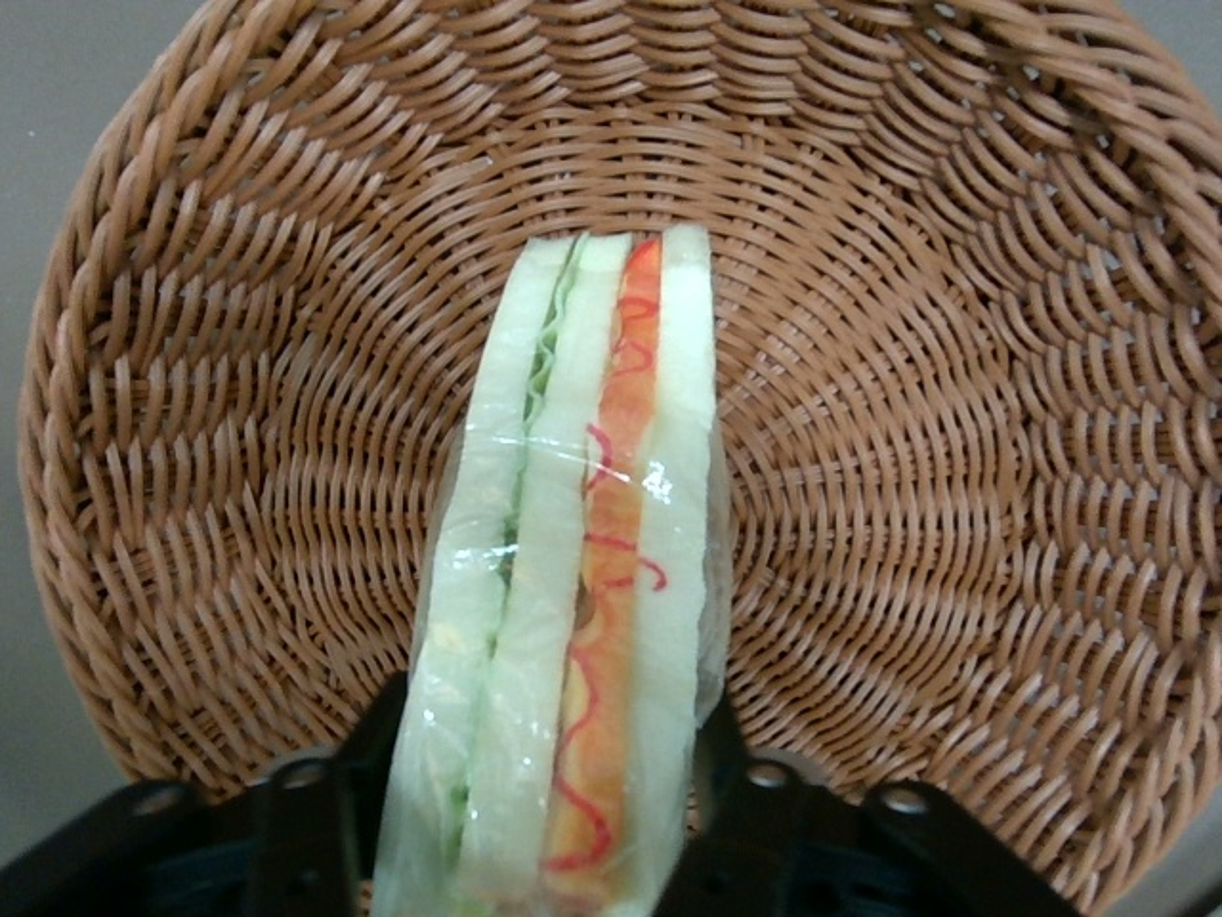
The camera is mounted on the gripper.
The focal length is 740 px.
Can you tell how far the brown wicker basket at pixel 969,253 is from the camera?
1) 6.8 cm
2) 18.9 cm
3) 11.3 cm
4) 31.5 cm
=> 2
